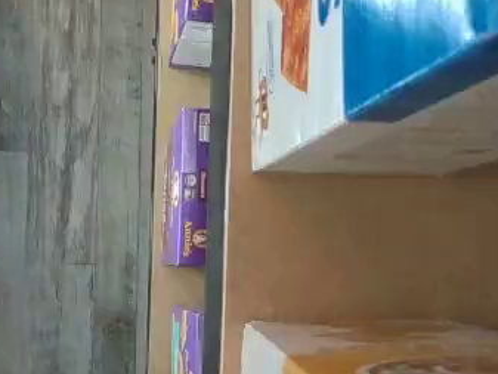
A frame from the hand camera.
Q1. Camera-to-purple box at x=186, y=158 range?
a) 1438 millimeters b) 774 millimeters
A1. b) 774 millimeters

